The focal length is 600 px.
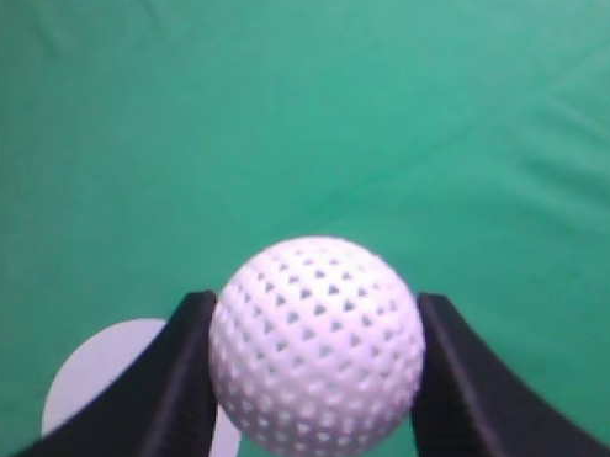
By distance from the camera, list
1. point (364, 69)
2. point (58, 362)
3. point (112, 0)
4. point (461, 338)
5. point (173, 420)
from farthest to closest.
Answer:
point (112, 0), point (58, 362), point (364, 69), point (461, 338), point (173, 420)

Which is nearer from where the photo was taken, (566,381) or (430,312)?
(430,312)

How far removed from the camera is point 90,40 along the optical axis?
1.415 ft

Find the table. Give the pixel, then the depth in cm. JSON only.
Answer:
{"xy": [408, 94], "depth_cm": 35.5}

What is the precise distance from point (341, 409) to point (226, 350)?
20 mm

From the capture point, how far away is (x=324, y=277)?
3.82 inches

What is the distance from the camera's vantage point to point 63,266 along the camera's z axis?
0.405 meters

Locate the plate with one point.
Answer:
[101, 382]

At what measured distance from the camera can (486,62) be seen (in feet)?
1.130

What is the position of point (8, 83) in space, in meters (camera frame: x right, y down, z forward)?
(-0.219, -0.108, 0.447)

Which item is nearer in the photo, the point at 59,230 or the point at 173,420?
the point at 173,420

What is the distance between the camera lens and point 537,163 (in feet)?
1.074

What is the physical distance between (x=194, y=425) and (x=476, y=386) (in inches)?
1.62

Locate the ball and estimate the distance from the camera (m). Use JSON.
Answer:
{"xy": [318, 347], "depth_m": 0.091}

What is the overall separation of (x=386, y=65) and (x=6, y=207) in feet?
0.912

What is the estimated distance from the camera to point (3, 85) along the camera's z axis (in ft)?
1.467

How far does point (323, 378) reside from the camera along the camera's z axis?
9.1cm

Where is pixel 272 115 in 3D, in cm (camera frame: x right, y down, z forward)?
(-2.0, -7.2, 37.9)

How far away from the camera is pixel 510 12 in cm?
34.5
